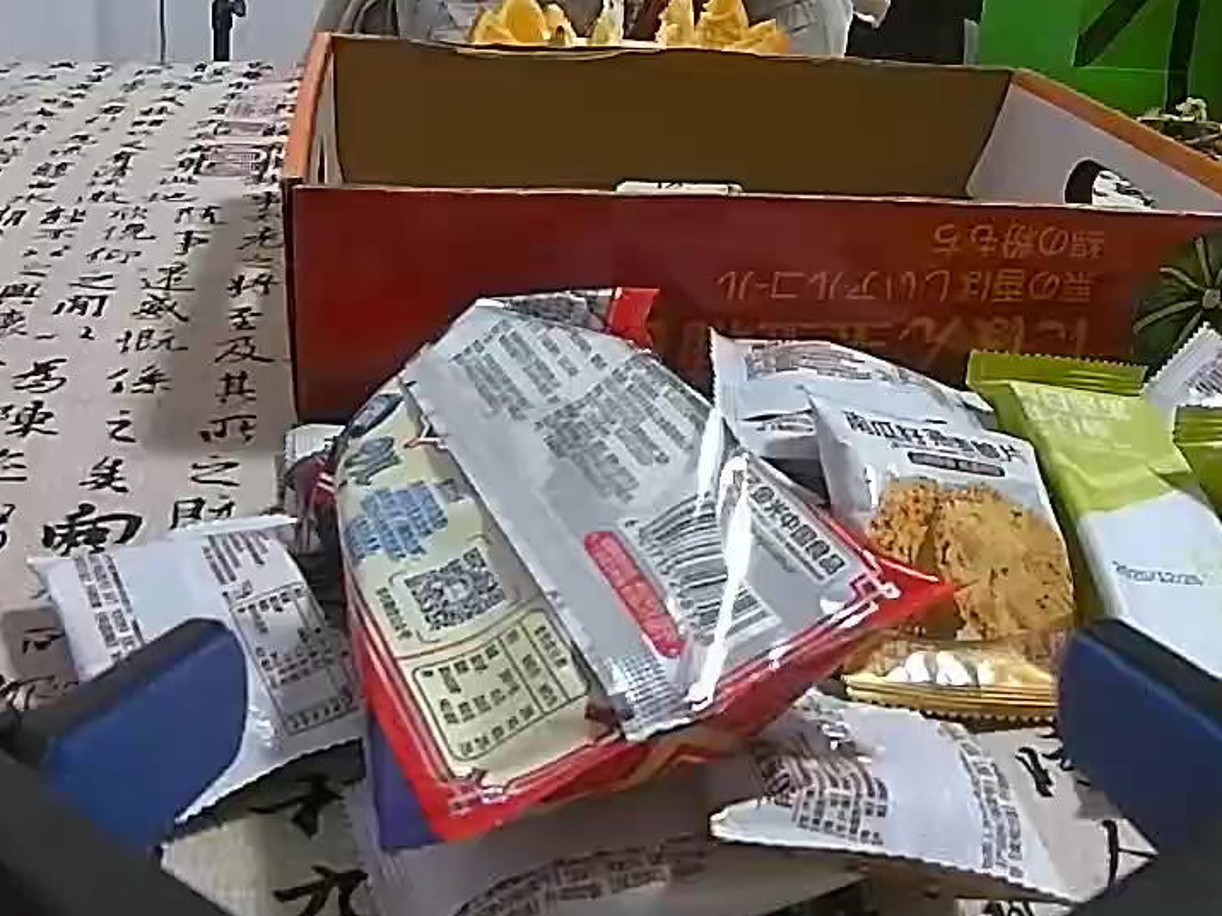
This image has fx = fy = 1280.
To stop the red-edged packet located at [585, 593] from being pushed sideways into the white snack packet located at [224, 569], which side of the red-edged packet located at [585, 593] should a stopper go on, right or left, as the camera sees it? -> Left
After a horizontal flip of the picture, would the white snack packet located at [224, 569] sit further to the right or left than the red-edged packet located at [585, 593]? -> Right
